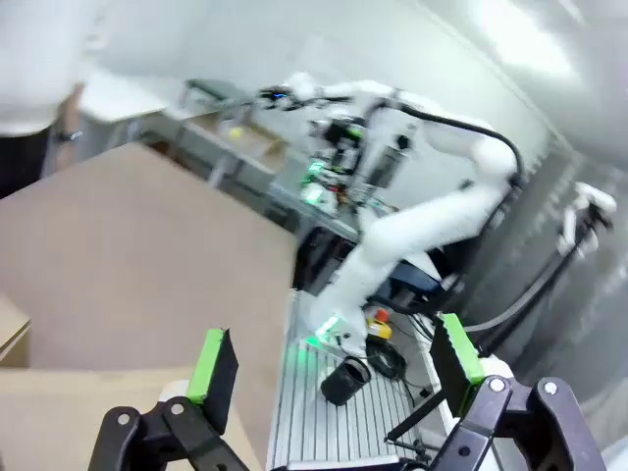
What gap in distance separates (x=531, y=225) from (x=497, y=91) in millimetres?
1352

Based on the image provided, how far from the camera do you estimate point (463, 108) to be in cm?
305.4

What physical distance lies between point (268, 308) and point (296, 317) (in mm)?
276

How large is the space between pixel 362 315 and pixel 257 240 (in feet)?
1.179

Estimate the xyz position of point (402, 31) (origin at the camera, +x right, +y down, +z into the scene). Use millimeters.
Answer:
(795, -1882, 2752)

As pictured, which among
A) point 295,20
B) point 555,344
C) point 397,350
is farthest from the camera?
point 295,20

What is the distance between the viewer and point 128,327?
1.524 feet

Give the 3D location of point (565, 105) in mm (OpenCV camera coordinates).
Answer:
(2287, -1235, 2497)

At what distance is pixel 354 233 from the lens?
1980mm

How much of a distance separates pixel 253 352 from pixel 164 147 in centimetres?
271.1

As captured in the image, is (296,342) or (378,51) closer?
(296,342)

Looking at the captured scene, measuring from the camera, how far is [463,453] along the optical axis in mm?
67

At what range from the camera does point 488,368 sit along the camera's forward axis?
99 mm

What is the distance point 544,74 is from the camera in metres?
2.325

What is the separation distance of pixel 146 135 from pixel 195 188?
2276 millimetres

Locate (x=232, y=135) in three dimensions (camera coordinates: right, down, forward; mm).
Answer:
(-434, -555, 1789)

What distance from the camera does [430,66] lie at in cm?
288.6

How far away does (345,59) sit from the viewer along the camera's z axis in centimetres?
290.0

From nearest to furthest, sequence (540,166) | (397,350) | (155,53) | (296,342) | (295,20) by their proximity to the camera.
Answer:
(296,342) → (397,350) → (155,53) → (295,20) → (540,166)

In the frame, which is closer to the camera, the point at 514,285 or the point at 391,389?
the point at 391,389

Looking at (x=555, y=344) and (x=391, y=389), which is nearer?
(x=391, y=389)

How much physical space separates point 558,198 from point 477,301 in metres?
1.310

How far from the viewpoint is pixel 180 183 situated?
911 mm
